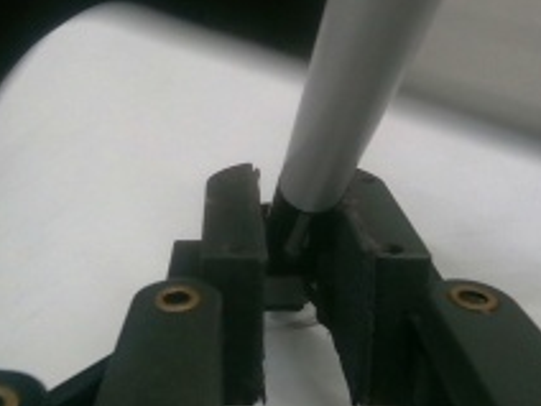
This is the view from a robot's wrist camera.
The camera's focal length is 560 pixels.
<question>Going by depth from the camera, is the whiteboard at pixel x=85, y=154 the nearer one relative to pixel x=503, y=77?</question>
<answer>yes</answer>
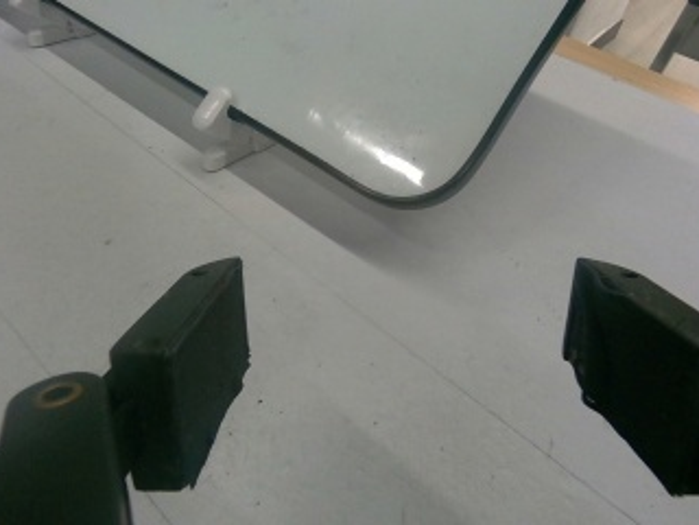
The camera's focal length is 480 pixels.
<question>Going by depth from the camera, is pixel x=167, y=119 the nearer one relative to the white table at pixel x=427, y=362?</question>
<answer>no</answer>
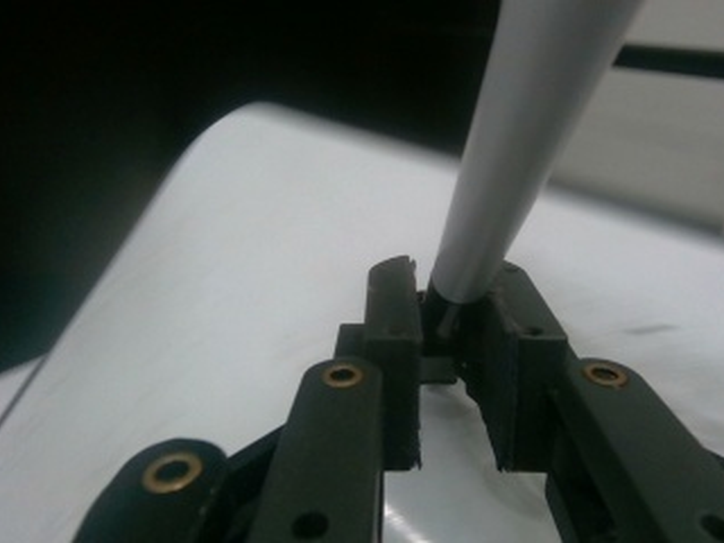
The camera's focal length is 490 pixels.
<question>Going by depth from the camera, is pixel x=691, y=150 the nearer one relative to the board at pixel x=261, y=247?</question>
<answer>no</answer>
